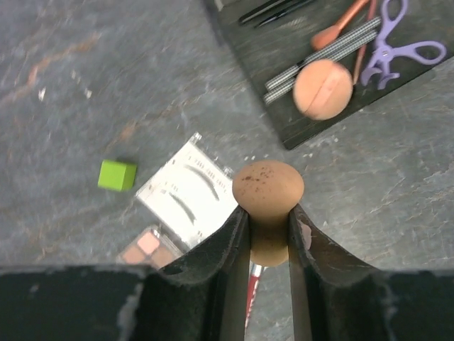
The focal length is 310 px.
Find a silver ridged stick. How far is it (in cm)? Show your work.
Position in the image: (369, 25)
Endpoints: (266, 87), (380, 19)
Apparent size = sqrt((380 - 266)^2 + (87 - 19)^2) = 133 px
Physical size ≈ 13.3 cm
Depth = focal length * physical size / apparent size = 310 * 13.3 / 133 = 31.0 cm
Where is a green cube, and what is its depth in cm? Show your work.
Position in the image: (116, 173)
Endpoints: (114, 190), (119, 162)
Apparent size = sqrt((119 - 114)^2 + (190 - 162)^2) = 28 px
Physical size ≈ 2.8 cm
Depth = focal length * physical size / apparent size = 310 * 2.8 / 28 = 31.0 cm
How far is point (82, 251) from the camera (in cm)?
32.1
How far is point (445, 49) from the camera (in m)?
0.31
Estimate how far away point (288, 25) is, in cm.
32.1
